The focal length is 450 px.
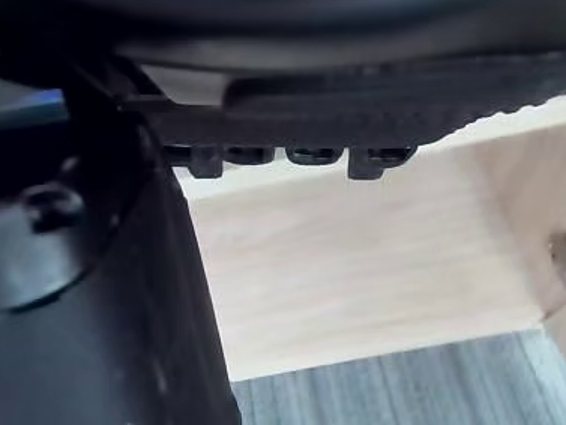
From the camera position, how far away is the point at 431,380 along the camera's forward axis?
0.582 meters

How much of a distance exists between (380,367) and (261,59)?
1.976ft

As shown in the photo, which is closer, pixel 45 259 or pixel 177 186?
pixel 45 259

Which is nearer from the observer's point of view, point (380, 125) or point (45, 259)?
point (45, 259)

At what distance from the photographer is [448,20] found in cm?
4.9

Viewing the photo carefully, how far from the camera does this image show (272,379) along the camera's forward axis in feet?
1.966

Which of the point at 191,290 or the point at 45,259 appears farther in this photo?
the point at 191,290

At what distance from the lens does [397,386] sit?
58.1 centimetres

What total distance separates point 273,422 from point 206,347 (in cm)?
56.4

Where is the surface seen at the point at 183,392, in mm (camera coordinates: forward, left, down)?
(56, 13, 23)

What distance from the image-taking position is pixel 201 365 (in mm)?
64

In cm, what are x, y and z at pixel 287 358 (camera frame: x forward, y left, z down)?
(60.1, -0.6, 19.8)

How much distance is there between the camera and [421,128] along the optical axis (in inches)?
2.87

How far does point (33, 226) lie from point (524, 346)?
669 mm

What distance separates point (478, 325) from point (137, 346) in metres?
0.632

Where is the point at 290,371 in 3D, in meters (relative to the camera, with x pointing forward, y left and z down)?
(0.605, -0.011, 0.219)

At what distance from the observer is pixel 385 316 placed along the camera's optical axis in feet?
1.901

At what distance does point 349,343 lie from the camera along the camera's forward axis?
60.1 centimetres

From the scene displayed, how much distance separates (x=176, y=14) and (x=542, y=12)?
0.036m

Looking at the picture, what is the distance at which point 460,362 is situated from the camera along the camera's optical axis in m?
0.591
